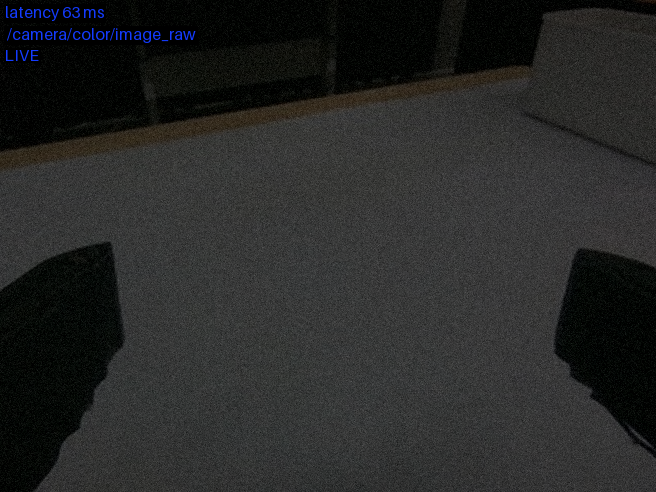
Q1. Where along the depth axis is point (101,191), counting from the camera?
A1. 12.9 inches

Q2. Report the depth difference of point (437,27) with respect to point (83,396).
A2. 101.8 inches

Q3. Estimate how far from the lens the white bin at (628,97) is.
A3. 15.6 inches

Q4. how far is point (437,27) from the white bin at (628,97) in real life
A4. 101.1 inches

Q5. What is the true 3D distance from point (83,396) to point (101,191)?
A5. 11.6 inches

